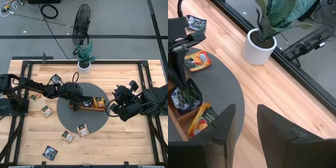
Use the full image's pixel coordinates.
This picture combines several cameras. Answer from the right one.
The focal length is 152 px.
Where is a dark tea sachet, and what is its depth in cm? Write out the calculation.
Pixel: (186, 95)
Edges: (174, 106), (199, 89)
Size in pixels = sqrt((199 - 174)^2 + (106 - 89)^2) = 30 px
Actual size: about 6.7 cm
Distance from the camera = focal length * actual size / size in pixels = 152 * 6.7 / 30 = 33.9 cm
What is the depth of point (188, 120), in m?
0.345
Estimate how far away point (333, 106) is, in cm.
47.4
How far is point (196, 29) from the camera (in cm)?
52.8
